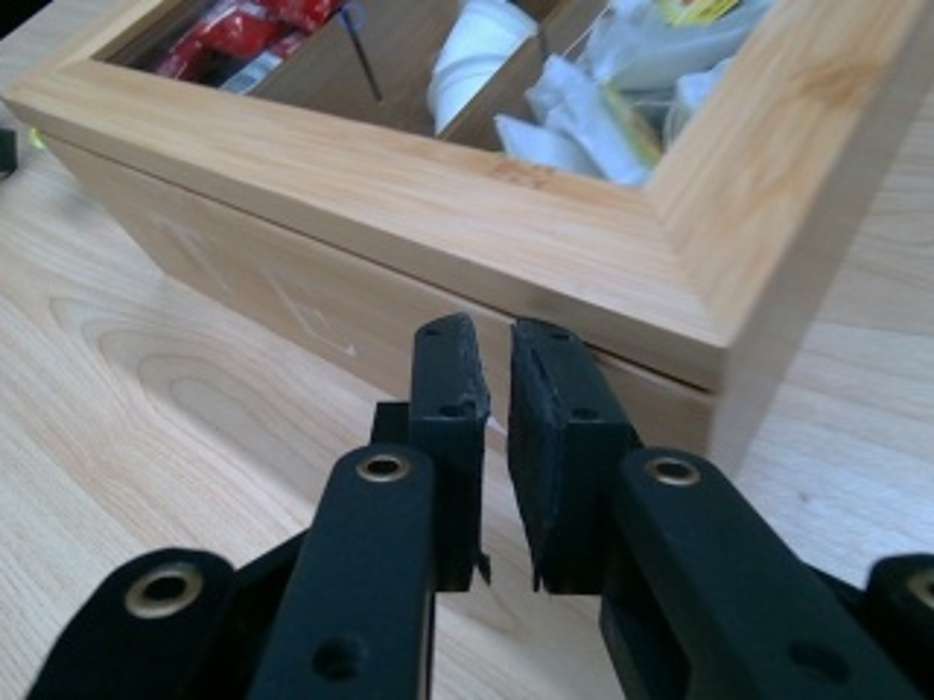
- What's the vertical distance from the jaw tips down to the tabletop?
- 69mm
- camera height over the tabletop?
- 163mm
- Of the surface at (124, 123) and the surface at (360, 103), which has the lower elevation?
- the surface at (360, 103)
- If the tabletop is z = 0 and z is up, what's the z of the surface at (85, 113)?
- 90mm
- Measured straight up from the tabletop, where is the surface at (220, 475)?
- 0mm
